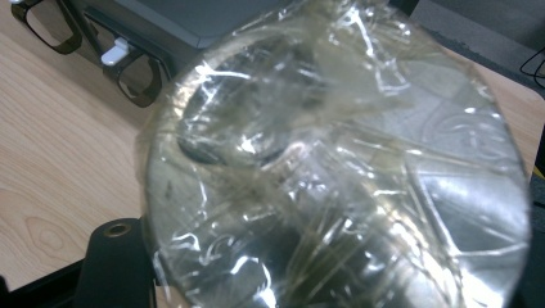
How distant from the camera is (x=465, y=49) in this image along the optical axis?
4.642 feet

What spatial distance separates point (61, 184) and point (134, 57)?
0.156 m

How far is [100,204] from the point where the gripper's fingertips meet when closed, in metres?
0.229

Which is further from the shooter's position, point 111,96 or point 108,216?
point 111,96

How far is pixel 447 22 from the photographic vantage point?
150.1 cm

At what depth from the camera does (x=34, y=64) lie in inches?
12.55

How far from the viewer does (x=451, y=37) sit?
144.8cm

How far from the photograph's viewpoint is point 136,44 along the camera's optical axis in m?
0.193

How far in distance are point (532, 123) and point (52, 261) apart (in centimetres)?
53.8

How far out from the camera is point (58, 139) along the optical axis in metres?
0.282

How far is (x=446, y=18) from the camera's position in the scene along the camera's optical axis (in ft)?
4.966

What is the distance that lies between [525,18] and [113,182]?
2186 mm

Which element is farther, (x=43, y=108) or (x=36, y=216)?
(x=43, y=108)

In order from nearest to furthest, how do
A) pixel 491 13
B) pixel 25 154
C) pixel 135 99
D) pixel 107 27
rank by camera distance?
pixel 107 27 → pixel 135 99 → pixel 25 154 → pixel 491 13

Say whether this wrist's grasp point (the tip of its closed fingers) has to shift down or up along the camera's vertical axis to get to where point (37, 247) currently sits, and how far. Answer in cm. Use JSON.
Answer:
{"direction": "down", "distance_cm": 7.5}

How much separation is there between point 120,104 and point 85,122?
3.9cm

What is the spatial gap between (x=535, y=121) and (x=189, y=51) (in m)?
0.417

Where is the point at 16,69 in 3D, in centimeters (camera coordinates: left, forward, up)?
(28.9, 31.4, 9.5)

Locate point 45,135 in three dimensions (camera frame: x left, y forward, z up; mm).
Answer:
(231, 283, 19)

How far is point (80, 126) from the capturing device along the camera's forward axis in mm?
288

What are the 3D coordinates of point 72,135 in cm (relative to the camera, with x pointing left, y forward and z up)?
(20.4, 28.4, 1.9)

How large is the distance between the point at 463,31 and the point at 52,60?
71.16 inches

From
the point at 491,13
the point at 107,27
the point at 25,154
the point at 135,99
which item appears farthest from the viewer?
the point at 491,13

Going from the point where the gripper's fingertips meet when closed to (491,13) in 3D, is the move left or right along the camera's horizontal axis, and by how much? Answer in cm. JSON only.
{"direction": "right", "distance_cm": 122.9}

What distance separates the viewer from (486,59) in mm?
1396

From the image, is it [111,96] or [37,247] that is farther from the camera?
[111,96]

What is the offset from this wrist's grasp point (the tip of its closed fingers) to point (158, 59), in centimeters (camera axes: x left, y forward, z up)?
(8.6, 7.8, 7.1)
